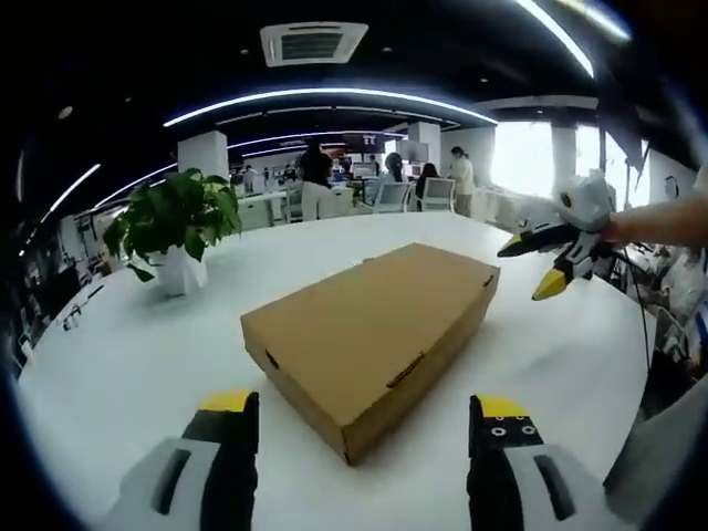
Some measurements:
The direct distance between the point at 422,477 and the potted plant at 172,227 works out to 22 inches.
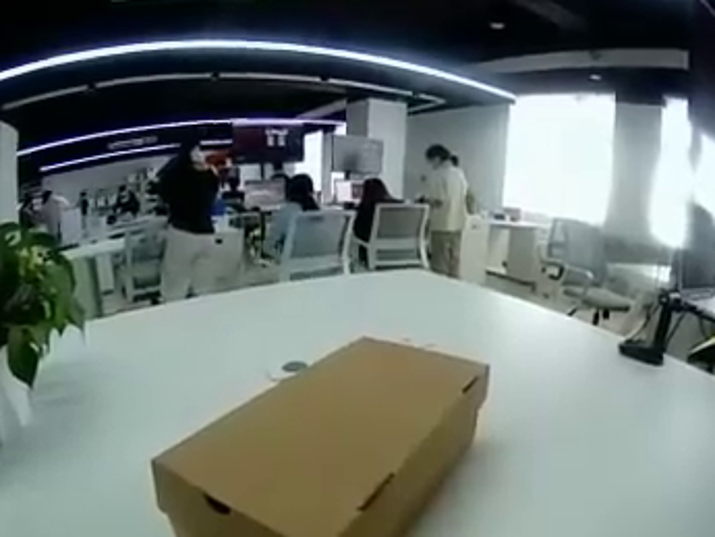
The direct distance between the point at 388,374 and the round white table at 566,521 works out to 9 inches.
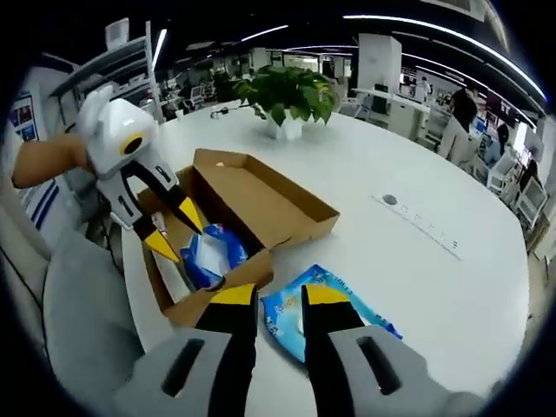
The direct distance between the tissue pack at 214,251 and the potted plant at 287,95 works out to 20 inches.
